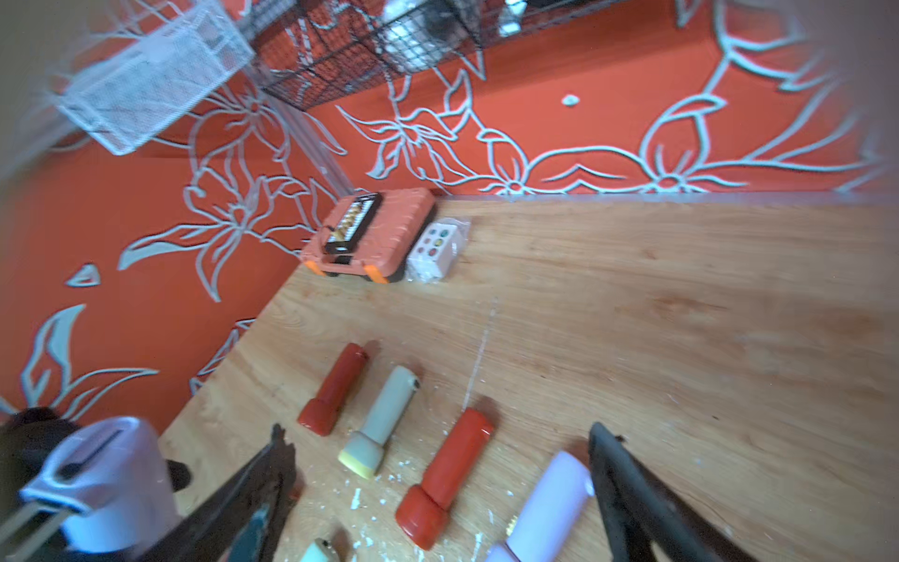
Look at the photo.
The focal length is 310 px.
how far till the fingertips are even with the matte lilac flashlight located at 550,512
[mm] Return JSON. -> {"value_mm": 89}
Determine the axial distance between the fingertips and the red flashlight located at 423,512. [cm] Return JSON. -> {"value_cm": 10.8}
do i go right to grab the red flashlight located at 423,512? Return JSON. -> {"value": false}
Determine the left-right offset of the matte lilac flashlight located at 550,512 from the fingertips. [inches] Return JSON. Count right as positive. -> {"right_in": 3.6}
